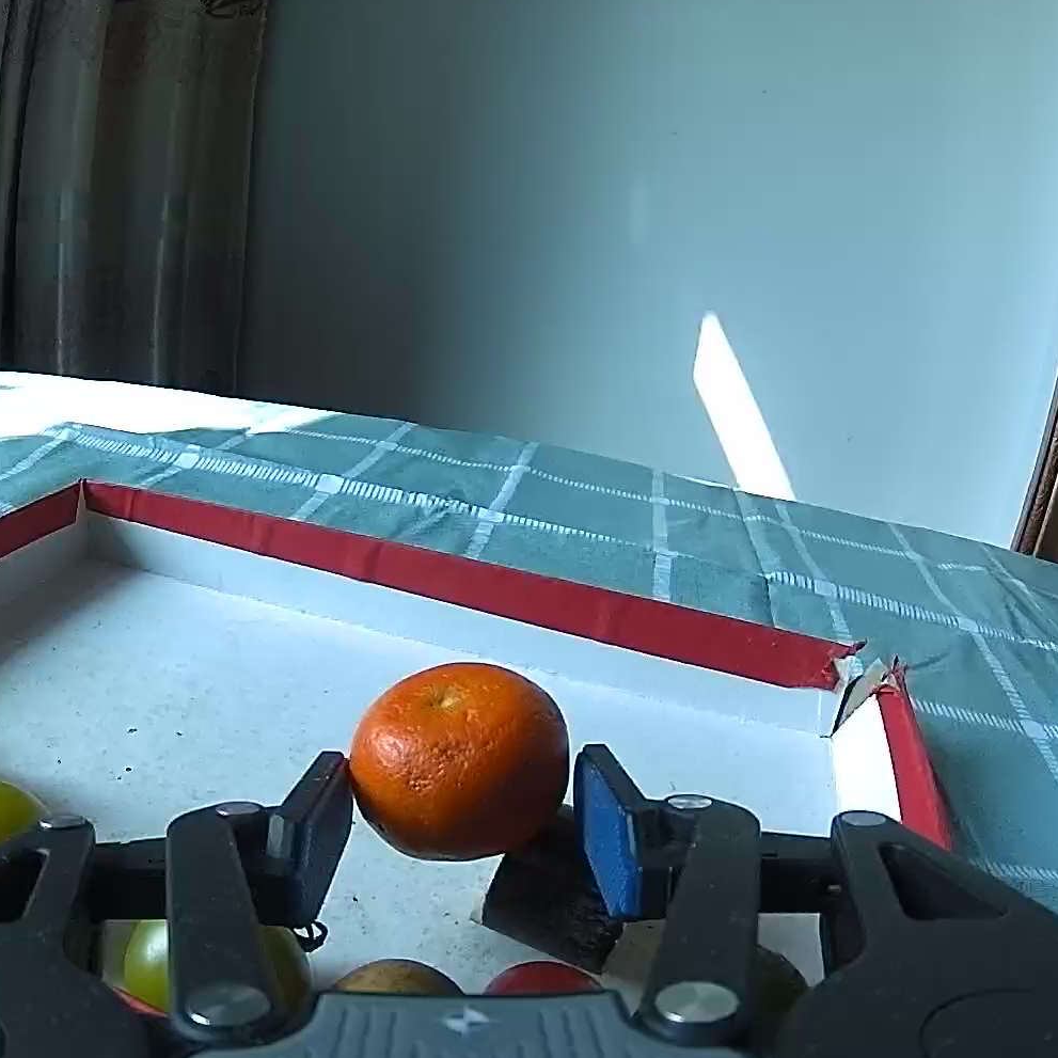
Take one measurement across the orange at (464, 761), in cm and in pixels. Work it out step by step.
Real span ≈ 3.5 cm
Opposite edges: (348, 761), (569, 761)
Span in the image = 569 - 348 = 221 px
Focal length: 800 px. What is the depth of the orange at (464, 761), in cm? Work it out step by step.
Depth = focal length * real span / span in the image = 800 * 3.5 / 221 = 12.7 cm
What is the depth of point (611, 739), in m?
0.246
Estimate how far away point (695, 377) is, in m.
0.969
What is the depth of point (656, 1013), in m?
0.055
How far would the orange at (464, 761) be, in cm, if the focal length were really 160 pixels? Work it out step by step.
Depth = focal length * real span / span in the image = 160 * 3.5 / 221 = 2.5 cm
